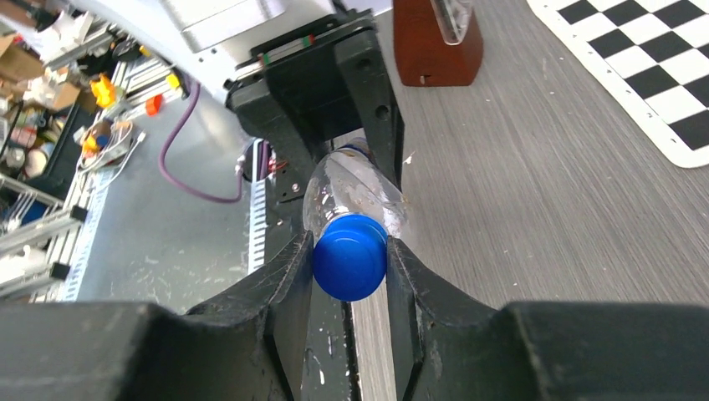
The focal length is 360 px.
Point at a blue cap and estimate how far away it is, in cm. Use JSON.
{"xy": [350, 248], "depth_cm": 12.9}
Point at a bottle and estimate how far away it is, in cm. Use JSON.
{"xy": [355, 205], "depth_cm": 17.1}
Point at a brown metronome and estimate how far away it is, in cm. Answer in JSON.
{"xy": [436, 48], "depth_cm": 44.8}
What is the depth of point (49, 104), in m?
2.488
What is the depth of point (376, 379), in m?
0.359
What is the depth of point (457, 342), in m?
0.047
